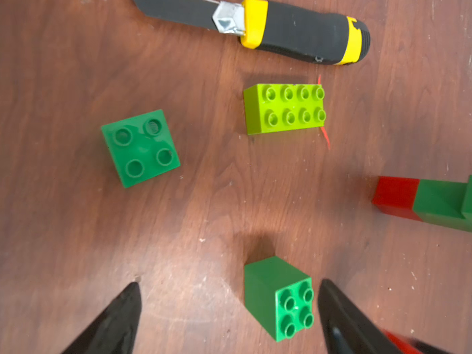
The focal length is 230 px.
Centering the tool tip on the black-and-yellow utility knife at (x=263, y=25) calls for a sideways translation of 2.2 cm right.
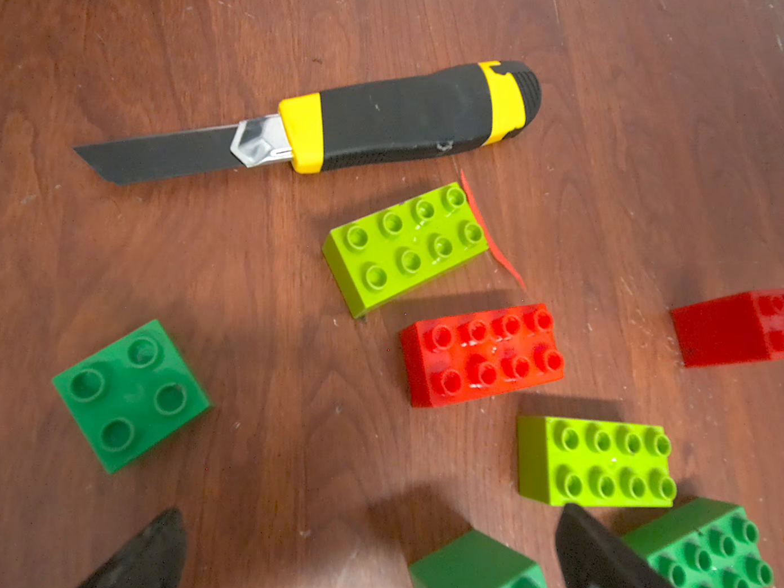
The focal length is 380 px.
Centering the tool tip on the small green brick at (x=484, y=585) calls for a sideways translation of 3.4 cm right.
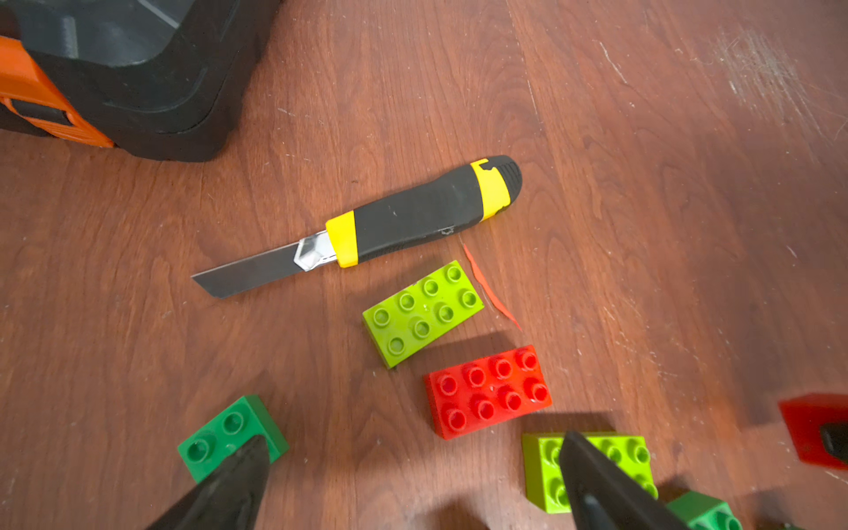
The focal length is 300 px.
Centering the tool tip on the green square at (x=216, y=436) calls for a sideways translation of 9.0 cm left.
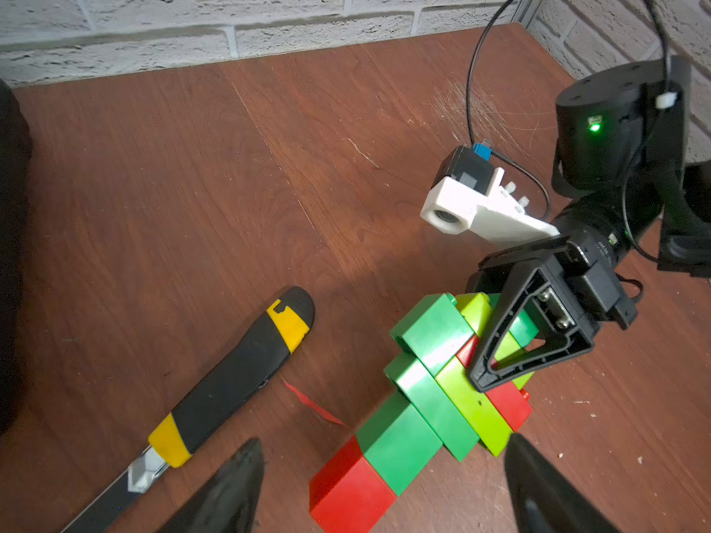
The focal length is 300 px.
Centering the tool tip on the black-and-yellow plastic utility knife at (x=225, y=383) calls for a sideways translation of 11.8 cm left.
